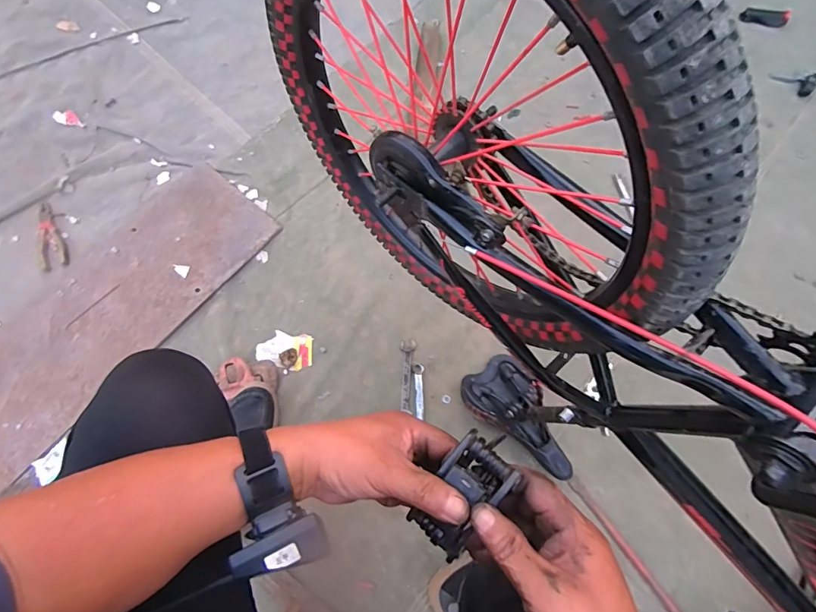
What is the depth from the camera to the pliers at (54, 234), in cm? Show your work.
Edges: (41, 203), (51, 270)
Actual size across the line of sight ≈ 14.7 cm
Size in the image = √((51 - 41)² + (270 - 203)²) = 68 px
Focal length ≈ 440 px
Distance = focal length × actual size / size in the image = 440 × 14.7 / 68 = 95.1 cm
